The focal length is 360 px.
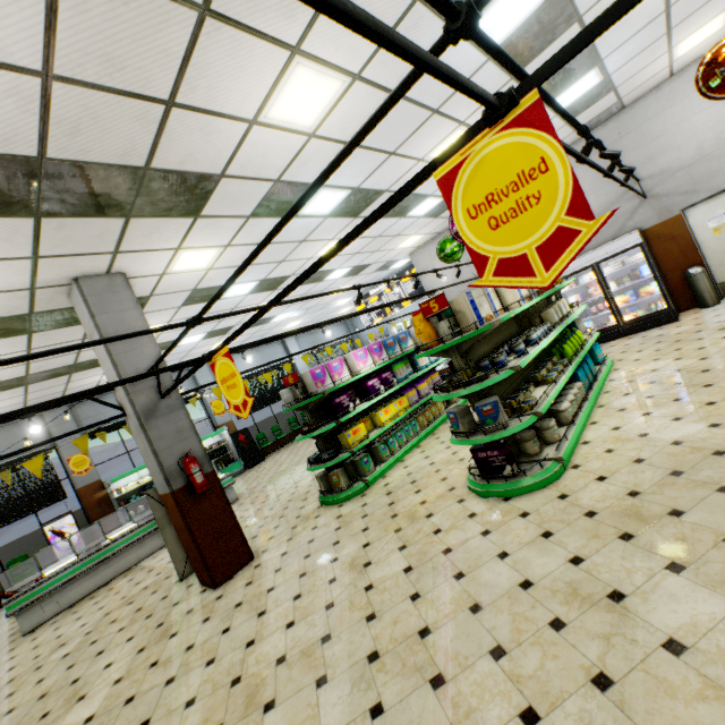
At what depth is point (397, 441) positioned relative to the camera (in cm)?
759

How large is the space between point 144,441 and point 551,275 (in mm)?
5760

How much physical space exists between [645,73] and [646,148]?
1854 millimetres

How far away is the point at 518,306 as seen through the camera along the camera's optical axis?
5102 mm

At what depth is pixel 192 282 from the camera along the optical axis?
23.9ft

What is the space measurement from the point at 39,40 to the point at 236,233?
3715mm

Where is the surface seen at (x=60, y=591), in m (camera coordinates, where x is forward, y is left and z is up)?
(7.59, 6.32, -4.81)

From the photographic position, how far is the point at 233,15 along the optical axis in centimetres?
283

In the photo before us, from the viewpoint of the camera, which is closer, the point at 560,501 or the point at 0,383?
the point at 560,501

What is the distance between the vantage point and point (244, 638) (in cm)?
382

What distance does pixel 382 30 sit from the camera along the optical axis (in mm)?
966

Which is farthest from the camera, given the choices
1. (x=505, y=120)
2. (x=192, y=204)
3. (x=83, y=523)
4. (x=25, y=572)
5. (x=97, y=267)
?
(x=83, y=523)

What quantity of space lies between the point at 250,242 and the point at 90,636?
6942mm

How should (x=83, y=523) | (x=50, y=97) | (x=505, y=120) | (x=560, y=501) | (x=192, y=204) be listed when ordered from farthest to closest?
1. (x=83, y=523)
2. (x=192, y=204)
3. (x=560, y=501)
4. (x=50, y=97)
5. (x=505, y=120)

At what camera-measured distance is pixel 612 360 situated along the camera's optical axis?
24.1 ft

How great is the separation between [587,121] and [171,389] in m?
10.3

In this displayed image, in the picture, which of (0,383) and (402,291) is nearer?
(0,383)

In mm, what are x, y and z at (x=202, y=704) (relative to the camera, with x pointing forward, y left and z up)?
(3158, 1397, -2976)

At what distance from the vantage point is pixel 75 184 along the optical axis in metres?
3.71

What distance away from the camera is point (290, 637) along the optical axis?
138 inches

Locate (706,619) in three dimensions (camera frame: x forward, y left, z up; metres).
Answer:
(2.05, -1.95, -1.45)

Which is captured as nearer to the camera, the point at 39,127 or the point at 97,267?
the point at 39,127

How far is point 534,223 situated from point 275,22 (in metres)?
2.98
